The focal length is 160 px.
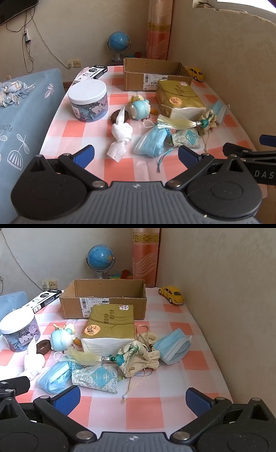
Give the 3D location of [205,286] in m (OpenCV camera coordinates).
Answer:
(0.177, -0.144, 0.392)

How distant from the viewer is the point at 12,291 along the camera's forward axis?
4.185 feet

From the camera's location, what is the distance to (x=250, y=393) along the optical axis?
0.217m

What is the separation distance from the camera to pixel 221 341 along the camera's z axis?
0.323 meters

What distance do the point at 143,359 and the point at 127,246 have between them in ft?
4.033

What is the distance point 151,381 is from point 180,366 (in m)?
0.070

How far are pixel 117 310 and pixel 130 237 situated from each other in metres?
1.116

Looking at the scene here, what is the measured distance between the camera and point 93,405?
0.237 meters

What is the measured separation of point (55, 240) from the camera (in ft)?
3.516

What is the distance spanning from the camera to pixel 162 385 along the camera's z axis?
27.5 cm

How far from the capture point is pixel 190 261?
0.476 m

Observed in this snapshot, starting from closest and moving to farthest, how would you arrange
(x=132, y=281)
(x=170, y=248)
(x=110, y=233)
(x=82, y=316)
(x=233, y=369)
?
(x=233, y=369) → (x=82, y=316) → (x=132, y=281) → (x=170, y=248) → (x=110, y=233)

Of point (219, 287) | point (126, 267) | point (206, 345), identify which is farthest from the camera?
point (126, 267)

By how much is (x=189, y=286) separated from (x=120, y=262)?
3.189ft

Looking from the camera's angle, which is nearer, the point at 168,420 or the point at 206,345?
the point at 168,420

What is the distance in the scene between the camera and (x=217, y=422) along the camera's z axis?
6.5cm

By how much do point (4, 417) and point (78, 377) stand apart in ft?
0.640

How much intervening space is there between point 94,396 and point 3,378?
217 millimetres

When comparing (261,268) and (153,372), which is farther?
(153,372)

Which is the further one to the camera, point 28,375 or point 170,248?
point 170,248

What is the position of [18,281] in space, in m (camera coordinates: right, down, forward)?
(-1.174, -0.604, 1.225)

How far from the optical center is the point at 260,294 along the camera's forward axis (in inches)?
7.96

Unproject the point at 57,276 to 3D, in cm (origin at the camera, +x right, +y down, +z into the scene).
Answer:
(-72.3, -58.7, 128.8)
